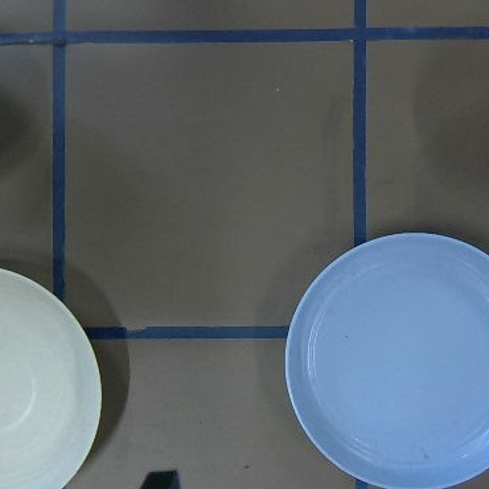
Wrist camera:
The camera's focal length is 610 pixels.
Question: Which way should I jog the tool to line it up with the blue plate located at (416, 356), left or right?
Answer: Right.

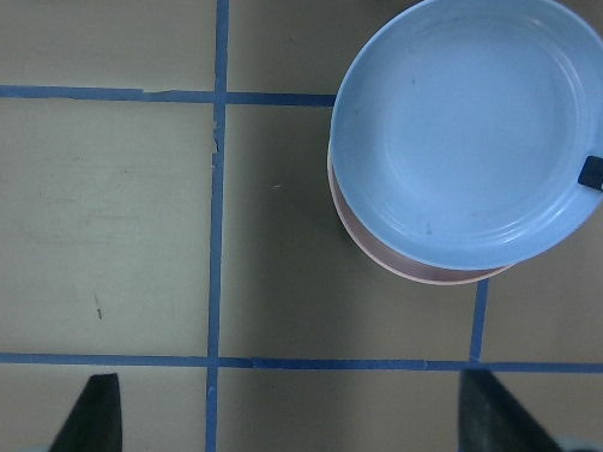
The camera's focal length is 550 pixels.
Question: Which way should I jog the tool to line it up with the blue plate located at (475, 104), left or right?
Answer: Right.

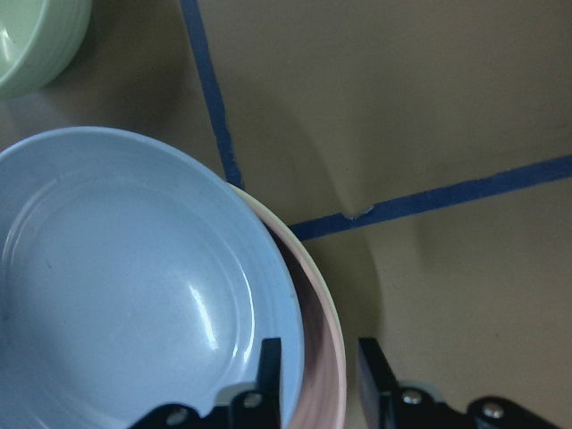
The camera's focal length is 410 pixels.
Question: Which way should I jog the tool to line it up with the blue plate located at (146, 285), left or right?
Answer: Left.

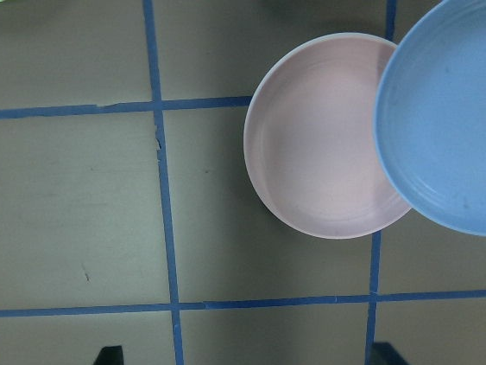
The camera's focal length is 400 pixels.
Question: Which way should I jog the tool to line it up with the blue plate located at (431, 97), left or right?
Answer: Right.

